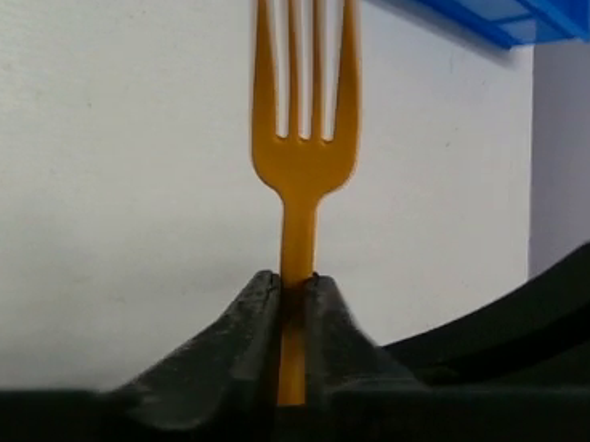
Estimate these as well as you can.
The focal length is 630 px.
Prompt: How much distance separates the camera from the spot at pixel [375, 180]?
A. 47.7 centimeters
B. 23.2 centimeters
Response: A

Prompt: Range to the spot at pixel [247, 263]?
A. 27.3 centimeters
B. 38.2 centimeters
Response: B

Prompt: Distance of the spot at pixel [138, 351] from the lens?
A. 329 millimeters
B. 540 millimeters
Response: A

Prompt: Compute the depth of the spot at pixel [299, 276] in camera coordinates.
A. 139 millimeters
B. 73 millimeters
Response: A

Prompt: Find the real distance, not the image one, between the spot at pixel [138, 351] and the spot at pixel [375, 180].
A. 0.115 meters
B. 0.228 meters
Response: B

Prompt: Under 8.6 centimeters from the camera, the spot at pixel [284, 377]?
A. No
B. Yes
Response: A

